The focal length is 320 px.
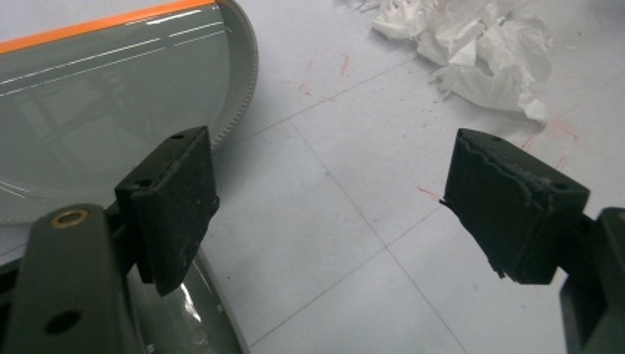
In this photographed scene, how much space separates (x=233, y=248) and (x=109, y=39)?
0.157 metres

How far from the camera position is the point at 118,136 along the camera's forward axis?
168 mm

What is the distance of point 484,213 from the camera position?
0.086 m

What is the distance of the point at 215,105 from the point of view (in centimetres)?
18.5

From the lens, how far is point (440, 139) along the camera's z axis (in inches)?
7.73

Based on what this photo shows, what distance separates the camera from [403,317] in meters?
0.145

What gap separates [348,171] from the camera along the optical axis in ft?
0.584

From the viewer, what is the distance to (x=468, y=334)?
0.146 meters

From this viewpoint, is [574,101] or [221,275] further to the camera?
[574,101]

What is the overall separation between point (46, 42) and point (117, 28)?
3.9 centimetres

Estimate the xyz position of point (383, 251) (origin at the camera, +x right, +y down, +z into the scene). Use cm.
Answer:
(3.6, 3.7, 15.8)

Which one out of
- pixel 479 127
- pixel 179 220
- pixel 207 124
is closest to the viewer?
pixel 179 220

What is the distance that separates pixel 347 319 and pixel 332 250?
0.032m

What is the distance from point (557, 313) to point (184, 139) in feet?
0.615

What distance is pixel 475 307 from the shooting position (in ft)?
0.495

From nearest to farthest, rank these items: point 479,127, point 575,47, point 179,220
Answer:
1. point 179,220
2. point 479,127
3. point 575,47

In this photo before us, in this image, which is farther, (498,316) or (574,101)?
(574,101)

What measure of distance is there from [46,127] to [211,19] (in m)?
0.119

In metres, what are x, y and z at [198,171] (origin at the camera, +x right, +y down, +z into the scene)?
(-0.032, -0.001, 0.092)

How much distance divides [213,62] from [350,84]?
3.48 inches

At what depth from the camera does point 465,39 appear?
0.210 metres

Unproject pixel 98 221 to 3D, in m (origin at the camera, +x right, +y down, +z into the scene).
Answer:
(-0.045, 0.010, 0.067)

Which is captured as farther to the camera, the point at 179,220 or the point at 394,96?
the point at 394,96
